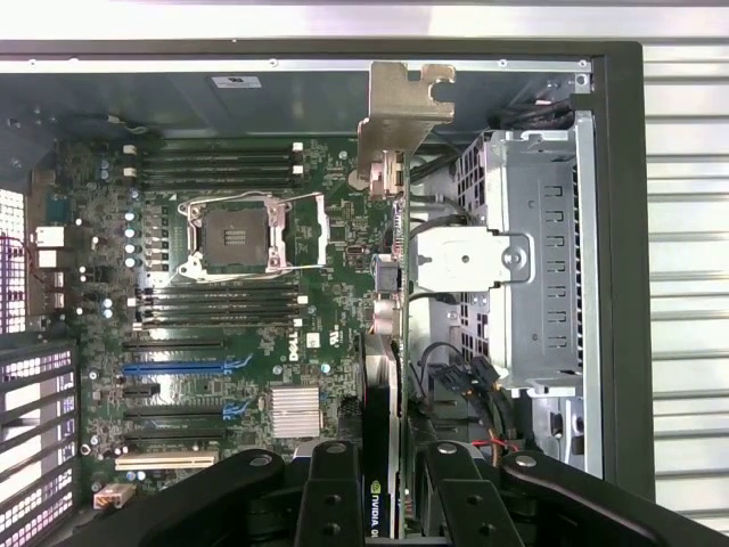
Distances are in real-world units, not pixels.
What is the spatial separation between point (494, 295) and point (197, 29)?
0.369 m

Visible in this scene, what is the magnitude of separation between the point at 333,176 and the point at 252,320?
15.1 cm

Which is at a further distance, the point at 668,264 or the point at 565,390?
the point at 668,264

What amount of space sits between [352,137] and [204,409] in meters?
0.282

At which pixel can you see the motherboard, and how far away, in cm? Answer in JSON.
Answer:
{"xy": [227, 331], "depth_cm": 40.4}

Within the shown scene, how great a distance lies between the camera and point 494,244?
1.101 feet

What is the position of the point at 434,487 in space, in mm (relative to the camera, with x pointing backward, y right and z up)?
(-90, 14, -42)

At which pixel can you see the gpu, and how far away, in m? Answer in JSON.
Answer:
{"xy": [383, 398], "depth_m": 0.141}

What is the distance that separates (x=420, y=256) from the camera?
0.333 meters

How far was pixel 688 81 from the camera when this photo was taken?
1.416 feet

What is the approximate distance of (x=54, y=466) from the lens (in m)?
0.365

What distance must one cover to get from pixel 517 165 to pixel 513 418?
18.7cm

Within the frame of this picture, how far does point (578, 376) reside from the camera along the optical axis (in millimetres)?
311

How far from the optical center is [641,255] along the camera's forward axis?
26.9 centimetres

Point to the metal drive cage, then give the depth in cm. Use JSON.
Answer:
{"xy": [535, 262], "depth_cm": 33.7}

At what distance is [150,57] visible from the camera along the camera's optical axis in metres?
0.260

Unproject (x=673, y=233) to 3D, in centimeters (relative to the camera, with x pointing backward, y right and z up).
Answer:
(-43.7, 30.5, 4.5)

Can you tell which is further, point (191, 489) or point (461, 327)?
point (461, 327)

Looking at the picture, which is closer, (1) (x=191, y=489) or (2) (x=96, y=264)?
(1) (x=191, y=489)

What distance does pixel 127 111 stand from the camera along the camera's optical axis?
0.345 meters
